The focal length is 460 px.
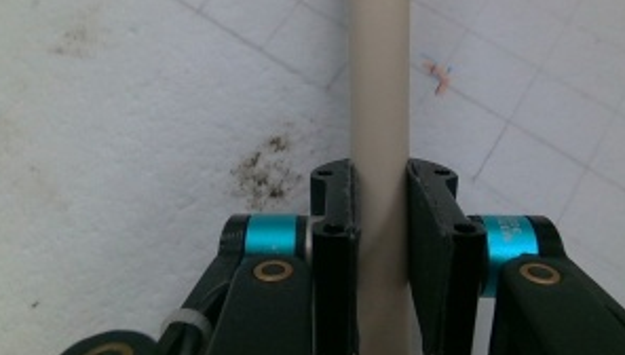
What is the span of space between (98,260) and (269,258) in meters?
0.068

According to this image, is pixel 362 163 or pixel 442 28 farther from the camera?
pixel 442 28

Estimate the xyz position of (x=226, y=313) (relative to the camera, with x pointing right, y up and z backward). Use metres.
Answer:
(-0.011, -0.018, -0.061)

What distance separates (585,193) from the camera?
0.388ft

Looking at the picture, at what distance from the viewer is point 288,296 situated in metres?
0.064

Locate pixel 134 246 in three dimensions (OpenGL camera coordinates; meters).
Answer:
(-0.046, -0.018, -0.121)

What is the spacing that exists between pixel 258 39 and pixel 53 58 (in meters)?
0.061

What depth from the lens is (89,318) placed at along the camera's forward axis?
11.6 cm

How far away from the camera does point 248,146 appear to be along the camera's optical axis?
127 millimetres

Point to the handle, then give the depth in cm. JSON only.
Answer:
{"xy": [379, 83], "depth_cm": 9.5}

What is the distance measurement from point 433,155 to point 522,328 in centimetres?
6.8

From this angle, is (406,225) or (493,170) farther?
(493,170)

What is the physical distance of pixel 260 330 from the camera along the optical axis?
0.057 metres

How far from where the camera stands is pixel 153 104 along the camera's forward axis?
13.2 centimetres

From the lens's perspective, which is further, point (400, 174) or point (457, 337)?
point (400, 174)

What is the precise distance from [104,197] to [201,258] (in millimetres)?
32

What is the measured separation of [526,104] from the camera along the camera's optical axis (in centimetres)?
12.6

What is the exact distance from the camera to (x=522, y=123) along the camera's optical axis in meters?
0.125
